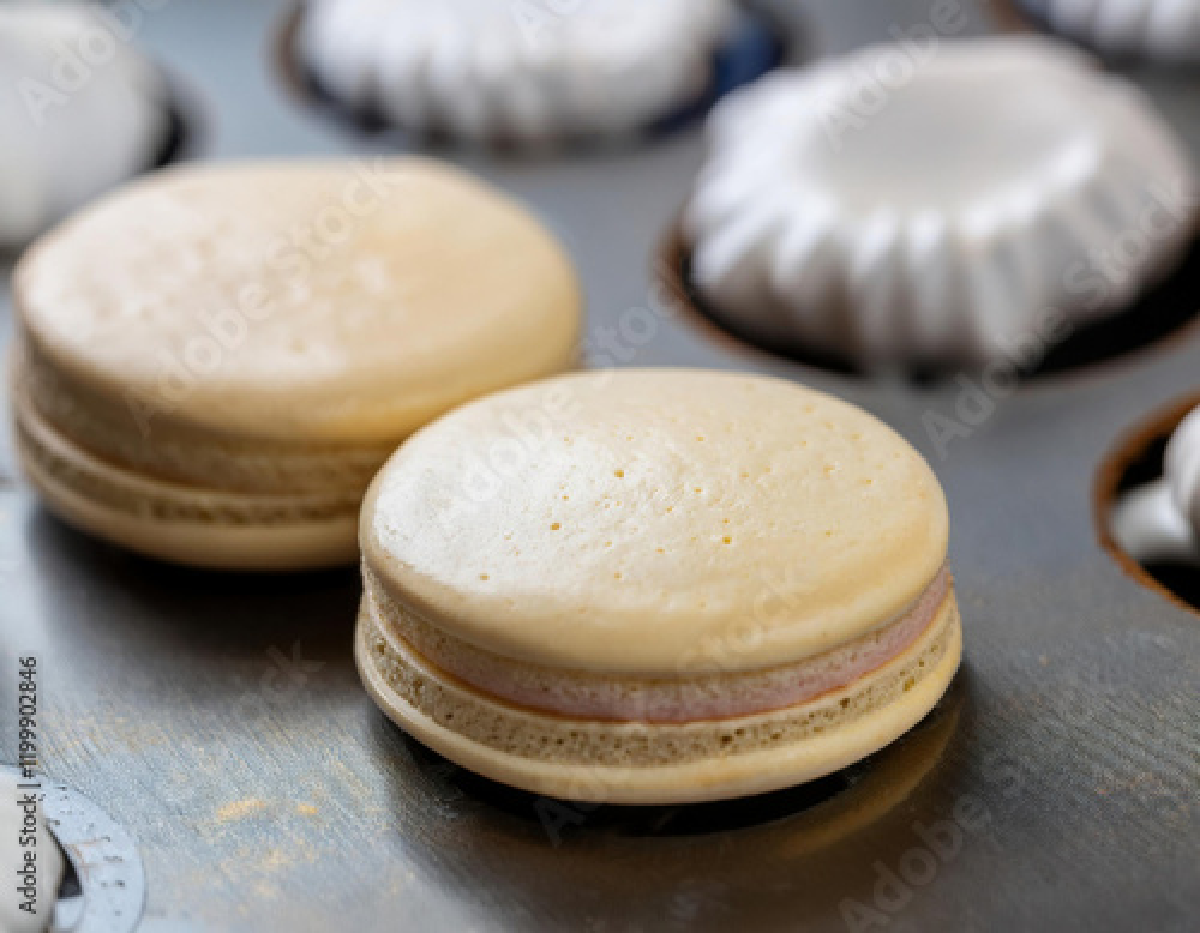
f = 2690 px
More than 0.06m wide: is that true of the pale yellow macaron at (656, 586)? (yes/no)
No.
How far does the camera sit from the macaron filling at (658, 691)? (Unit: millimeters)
The macaron filling at (658, 691) sits about 203mm away.
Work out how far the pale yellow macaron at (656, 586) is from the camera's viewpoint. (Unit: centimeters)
Its depth is about 20.4cm.
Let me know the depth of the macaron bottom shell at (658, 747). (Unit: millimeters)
205mm, roughly.
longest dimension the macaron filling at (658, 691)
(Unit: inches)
It's 1.7in long.
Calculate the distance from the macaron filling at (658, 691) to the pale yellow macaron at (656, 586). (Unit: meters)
It comes to 0.008m.
